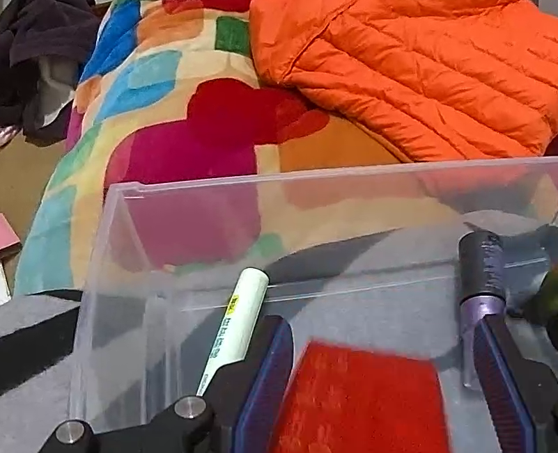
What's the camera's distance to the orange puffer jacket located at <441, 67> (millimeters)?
438 millimeters

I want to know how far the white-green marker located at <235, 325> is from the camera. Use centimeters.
20.1 centimeters

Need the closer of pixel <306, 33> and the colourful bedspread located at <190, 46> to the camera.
Pixel <306, 33>

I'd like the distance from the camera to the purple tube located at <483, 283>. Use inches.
7.8 inches

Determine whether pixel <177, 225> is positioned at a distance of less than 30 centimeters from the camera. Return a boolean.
True

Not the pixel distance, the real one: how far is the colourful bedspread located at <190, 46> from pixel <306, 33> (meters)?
0.183 meters

